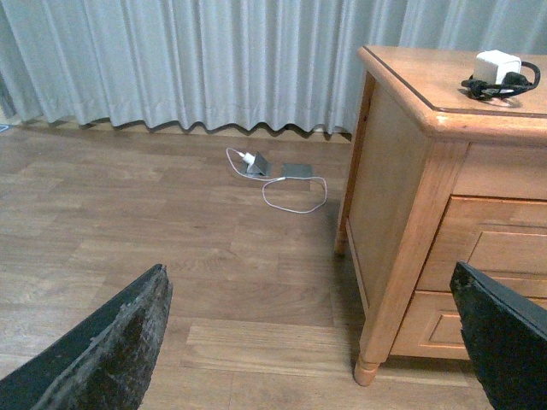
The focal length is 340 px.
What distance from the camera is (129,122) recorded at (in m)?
1.681

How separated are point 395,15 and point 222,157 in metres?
0.906

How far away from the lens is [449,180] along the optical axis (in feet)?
1.142

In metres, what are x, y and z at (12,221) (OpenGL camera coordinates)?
(-0.795, -0.035, -1.028)

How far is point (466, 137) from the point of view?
308 mm

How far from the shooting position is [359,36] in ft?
4.682

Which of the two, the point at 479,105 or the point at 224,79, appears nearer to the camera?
the point at 479,105

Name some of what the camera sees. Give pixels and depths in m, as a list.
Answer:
- charger (496, 67): 0.358 m
- wooden cabinet (409, 76): 0.432 m
- pleated pale curtain (188, 61): 1.484 m

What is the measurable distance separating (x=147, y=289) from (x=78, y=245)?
39.85 inches

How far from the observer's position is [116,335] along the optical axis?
2.82 inches

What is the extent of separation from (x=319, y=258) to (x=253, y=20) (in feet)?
3.396

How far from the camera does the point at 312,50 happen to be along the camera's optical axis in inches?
57.39

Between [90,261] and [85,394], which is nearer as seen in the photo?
[85,394]

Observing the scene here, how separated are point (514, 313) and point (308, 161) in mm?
1409

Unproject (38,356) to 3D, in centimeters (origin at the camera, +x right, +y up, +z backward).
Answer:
(-4.4, -2.7, -6.3)

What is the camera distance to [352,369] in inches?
25.91

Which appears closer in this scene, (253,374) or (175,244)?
(253,374)

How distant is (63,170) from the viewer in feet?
4.271
